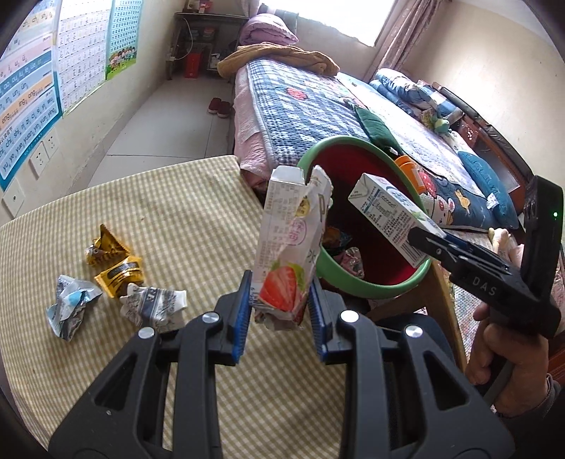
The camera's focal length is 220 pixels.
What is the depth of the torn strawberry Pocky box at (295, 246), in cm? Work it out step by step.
Physical size ≈ 2.9 cm
Edge pixels: (259, 240), (319, 251)
Size in pixels = sqrt((319 - 259)^2 + (251 - 240)^2) = 61 px
Depth = focal length * physical size / size in pixels = 220 * 2.9 / 61 = 10.5 cm
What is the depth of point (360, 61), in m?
2.07
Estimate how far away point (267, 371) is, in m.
0.21
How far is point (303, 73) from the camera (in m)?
0.97
